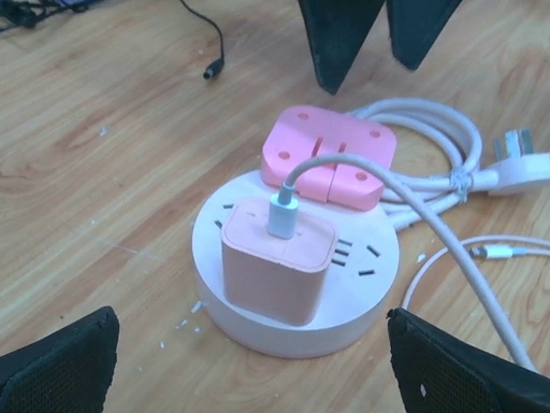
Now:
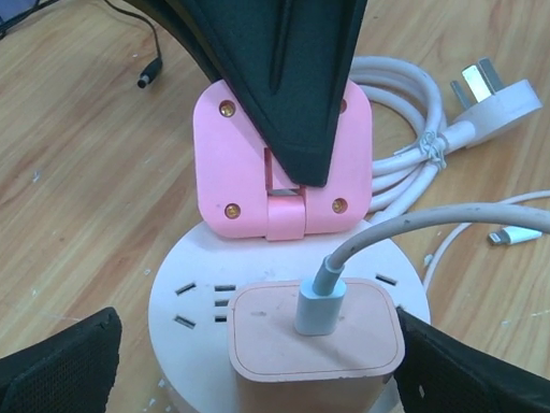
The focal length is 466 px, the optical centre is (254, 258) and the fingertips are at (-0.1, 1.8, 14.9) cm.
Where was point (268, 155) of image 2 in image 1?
[319, 142]
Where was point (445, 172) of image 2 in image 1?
[463, 207]
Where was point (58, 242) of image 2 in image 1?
[117, 187]
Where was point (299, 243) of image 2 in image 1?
[322, 205]
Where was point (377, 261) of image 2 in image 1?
[373, 237]
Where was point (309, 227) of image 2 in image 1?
[332, 194]
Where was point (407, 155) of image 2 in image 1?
[438, 181]
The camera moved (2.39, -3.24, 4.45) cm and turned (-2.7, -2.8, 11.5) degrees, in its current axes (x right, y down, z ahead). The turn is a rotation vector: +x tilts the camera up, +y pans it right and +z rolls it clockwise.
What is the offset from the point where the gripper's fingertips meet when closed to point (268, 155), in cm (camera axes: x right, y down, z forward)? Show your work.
Match in image 1: (319, 142)
Lens distortion: small
Without the rotation = (319, 142) rotated by (2.7, 2.8, -11.5) degrees = (316, 104)
Shift in y = 104 − 155 = -51 px
Pixels from centre = 104 − 258 = -154 px
Depth = (focal length × move down − pixels from centre × move ahead) ÷ shift = (466 × (-3.24) − (-154) × 4.45) ÷ (-51) = (-1509.84 − (-685.3)) ÷ (-51) = -824.54 ÷ (-51) = 16.2 cm
Right of the camera = (x − centre x) × depth ÷ focal length = (268 − 254) × 16.2 ÷ 466 = 0.5 cm
Down from the camera = (y − centre y) × depth ÷ focal length = (155 − 258) × 16.2 ÷ 466 = -3.6 cm
Offset = (right, down, depth) − fingertips = (0.5, -3.6, 16.2) − (-0.1, 1.8, 14.9) = (0.6, -5.4, 1.3) cm
Between the fingers? no
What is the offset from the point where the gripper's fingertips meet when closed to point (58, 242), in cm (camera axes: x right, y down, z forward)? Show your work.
Match in image 1: (117, 187)
Lens distortion: small
Without the rotation = (117, 187) rotated by (2.7, 2.8, -11.5) degrees = (127, 192)
Shift in x = 127 − 58 = 69 px
Pixels from centre = 127 − 254 = -127 px
Depth = (focal length × move right − pixels from centre × move ahead) ÷ shift = (466 × 2.39 − (-127) × 4.45) ÷ 69 = (1113.74 − (-565.15)) ÷ 69 = 1678.89 ÷ 69 = 24.3 cm
Right of the camera = (x − centre x) × depth ÷ focal length = (58 − 254) × 24.3 ÷ 466 = -10.2 cm
Down from the camera = (y − centre y) × depth ÷ focal length = (242 − 258) × 24.3 ÷ 466 = -0.8 cm
Offset = (right, down, depth) − fingertips = (-10.2, -0.8, 24.3) − (-0.1, 1.8, 14.9) = (-10.1, -2.6, 9.4) cm
Between the fingers? no
